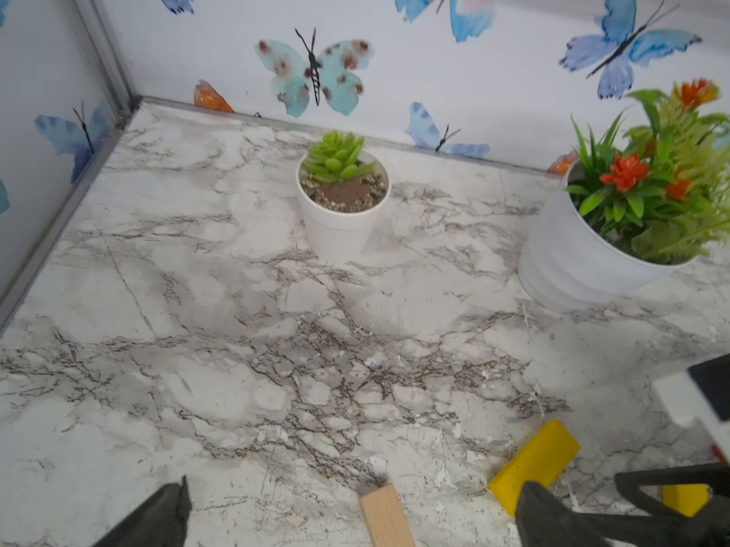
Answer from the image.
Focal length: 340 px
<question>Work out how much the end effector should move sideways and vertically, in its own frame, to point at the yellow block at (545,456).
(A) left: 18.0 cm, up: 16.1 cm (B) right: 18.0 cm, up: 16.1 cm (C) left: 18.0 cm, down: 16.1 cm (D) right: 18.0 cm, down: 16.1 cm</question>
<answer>(D)</answer>
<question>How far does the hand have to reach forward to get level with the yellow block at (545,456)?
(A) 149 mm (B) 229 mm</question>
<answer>(A)</answer>
